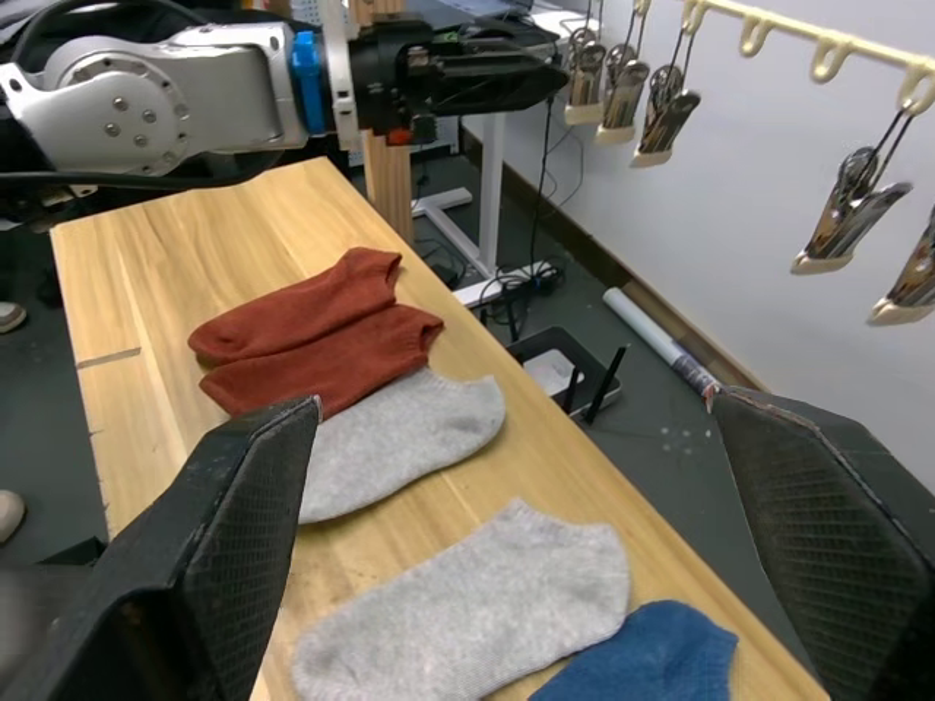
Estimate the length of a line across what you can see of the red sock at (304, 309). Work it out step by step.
True size ≈ 19.1 cm
Edges: (204, 360), (400, 262)
Size in the image = √((400 - 204)² + (360 - 262)²) = 219 px
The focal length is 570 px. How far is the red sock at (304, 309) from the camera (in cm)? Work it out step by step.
Depth = focal length × true size / size in the image = 570 × 19.1 / 219 = 49.7 cm
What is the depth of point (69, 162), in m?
0.259
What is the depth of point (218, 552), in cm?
6.5
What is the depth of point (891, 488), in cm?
6.6
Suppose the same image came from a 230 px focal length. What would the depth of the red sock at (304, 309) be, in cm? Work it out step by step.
Depth = focal length × true size / size in the image = 230 × 19.1 / 219 = 20.1 cm
